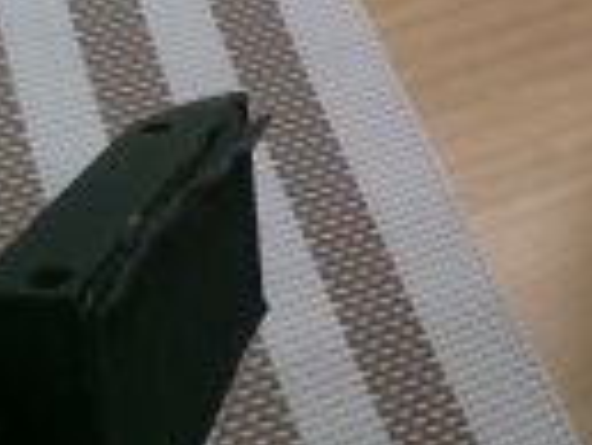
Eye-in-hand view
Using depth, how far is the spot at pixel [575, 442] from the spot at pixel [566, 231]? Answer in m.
approx. 0.035 meters

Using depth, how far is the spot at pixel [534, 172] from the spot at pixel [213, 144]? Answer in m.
approx. 0.091 meters

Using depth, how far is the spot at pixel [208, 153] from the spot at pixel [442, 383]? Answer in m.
approx. 0.075 meters

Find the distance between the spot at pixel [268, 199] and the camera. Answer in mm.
approx. 165 millimeters

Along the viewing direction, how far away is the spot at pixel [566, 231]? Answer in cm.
approx. 16.4 centimeters

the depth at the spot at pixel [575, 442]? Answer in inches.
approx. 5.8 inches

